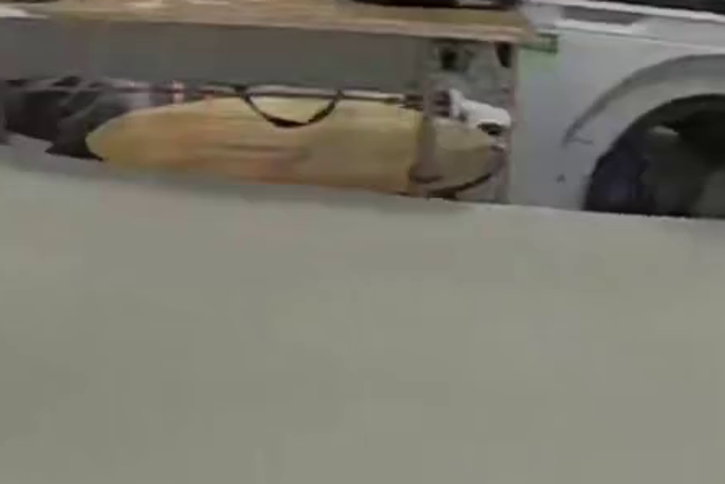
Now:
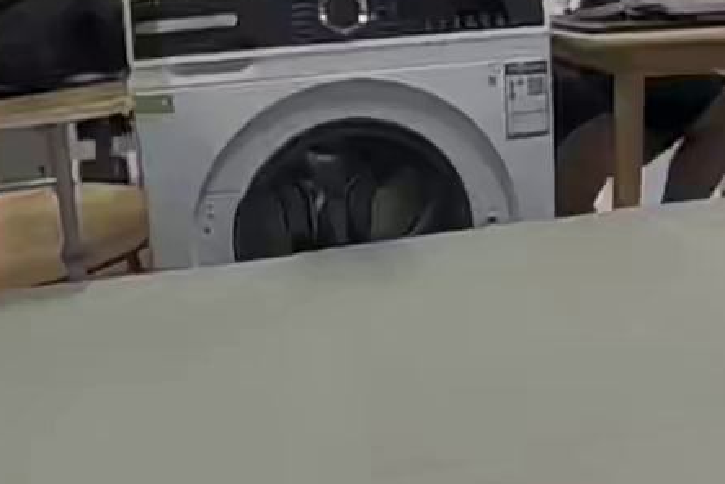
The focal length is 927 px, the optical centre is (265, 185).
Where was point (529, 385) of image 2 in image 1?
out of view
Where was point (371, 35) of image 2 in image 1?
out of view
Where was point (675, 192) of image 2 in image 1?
out of view
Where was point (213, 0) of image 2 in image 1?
out of view
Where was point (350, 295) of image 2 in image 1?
out of view
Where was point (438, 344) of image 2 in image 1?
out of view
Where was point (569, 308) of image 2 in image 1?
out of view
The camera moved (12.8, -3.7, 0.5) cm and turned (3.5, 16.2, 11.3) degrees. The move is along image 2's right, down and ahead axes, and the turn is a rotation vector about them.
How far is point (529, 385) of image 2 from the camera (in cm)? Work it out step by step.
In image 1: out of view, so can't triangulate
Depth ~ 62.0 cm
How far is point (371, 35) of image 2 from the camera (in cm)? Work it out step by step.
In image 1: out of view, so can't triangulate
Depth ~ 123.3 cm
